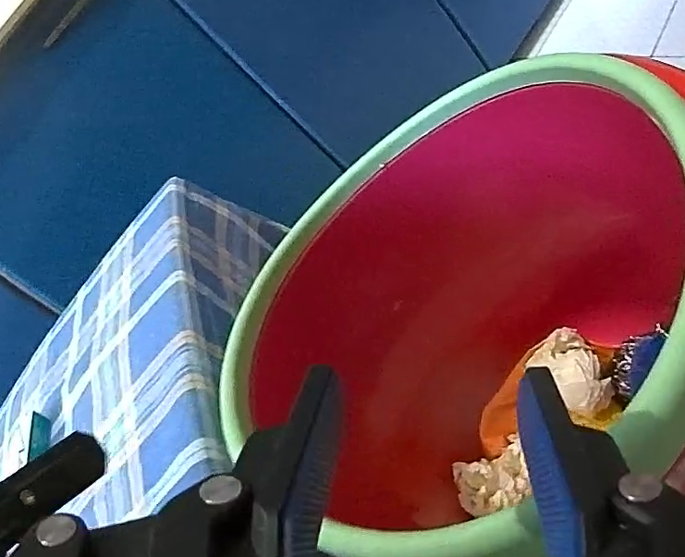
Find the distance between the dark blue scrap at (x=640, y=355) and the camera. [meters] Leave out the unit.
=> 0.329
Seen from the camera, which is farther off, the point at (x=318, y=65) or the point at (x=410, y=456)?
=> point at (x=318, y=65)
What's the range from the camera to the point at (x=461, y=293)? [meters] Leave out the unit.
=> 0.380
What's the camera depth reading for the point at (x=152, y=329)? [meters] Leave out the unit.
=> 0.353
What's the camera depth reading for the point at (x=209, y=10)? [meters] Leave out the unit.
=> 0.780
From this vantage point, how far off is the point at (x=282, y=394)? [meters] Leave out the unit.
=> 0.297
